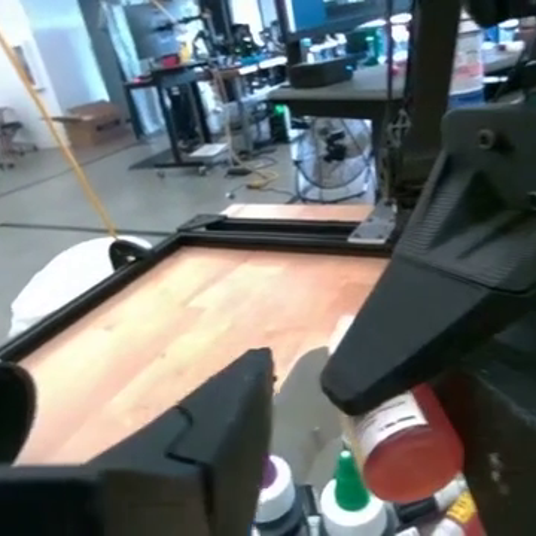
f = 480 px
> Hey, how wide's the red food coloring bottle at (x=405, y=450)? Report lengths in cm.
1.9
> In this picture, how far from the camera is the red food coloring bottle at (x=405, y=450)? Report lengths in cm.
8.6
